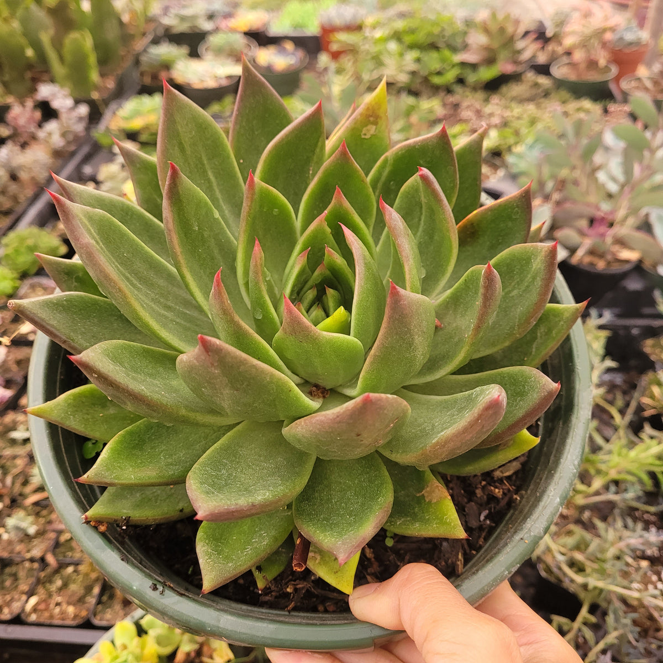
Which has more distance from the camera: the surface at (x=196, y=167) or the surface at (x=151, y=473)?

the surface at (x=196, y=167)

the depth at the green plastic pot at pixel (x=278, y=624)? Round it. Don't use digits.

twenty-two centimetres

Range to the green succulent leaf at pixel (x=133, y=275)? Round it. Don't use digits.

twenty-five centimetres

distance camera the surface at (x=172, y=554)
Round it. Don't use digits.

twenty-six centimetres

